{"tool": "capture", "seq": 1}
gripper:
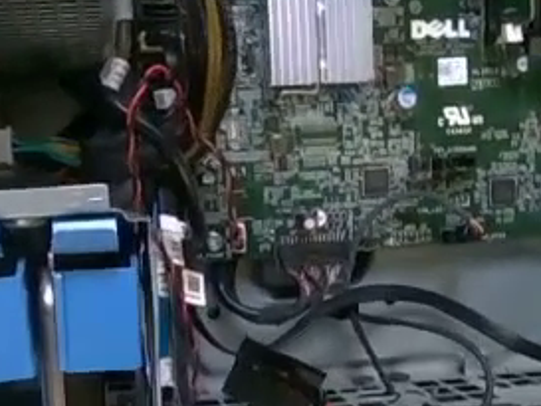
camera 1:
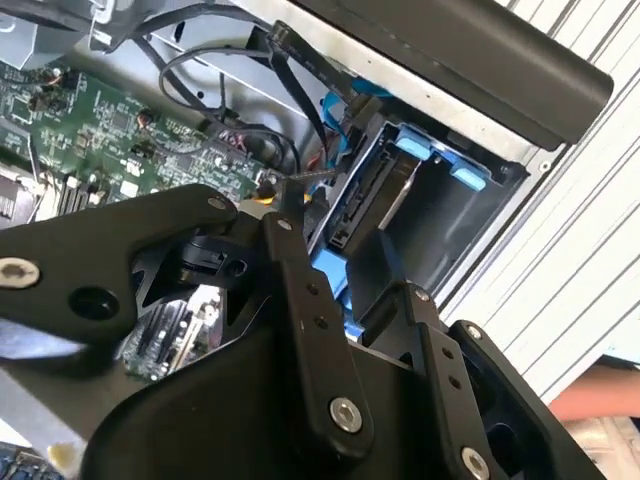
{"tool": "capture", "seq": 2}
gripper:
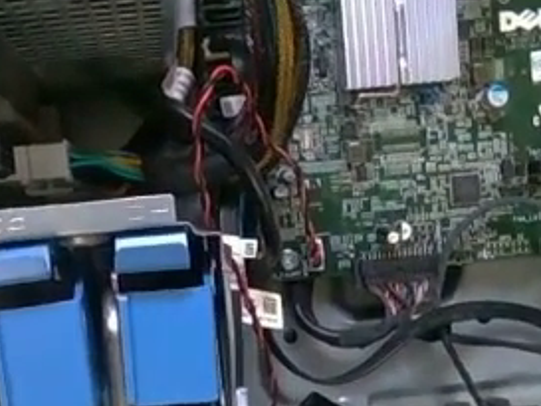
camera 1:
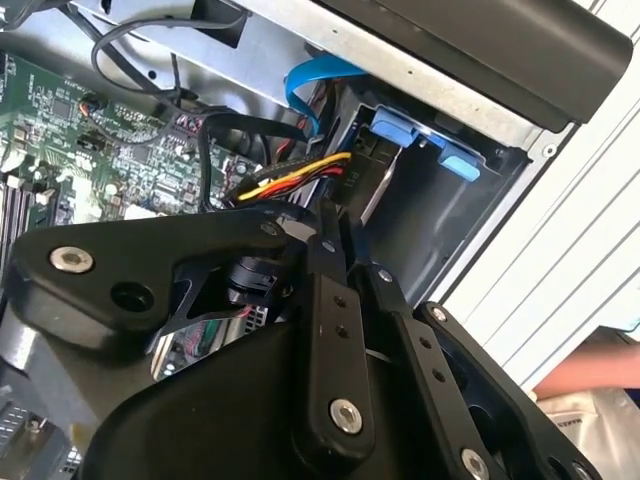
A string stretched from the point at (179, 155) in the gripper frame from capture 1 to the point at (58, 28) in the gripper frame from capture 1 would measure 5.5 cm.
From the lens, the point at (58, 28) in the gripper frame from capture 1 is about 24.6 cm away.
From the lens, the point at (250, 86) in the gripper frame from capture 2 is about 25.8 cm away.
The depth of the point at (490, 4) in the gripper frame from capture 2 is 32.6 cm.
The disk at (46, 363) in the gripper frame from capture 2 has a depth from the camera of 16.8 cm.
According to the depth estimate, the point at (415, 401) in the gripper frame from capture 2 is 32.9 cm from the camera.
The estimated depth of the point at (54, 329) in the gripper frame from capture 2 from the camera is 16.9 cm.
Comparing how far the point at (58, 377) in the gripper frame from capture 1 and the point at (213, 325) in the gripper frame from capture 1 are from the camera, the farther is the point at (213, 325) in the gripper frame from capture 1.
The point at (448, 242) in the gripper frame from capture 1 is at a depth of 35.4 cm.
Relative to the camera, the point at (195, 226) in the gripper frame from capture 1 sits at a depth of 27.5 cm.
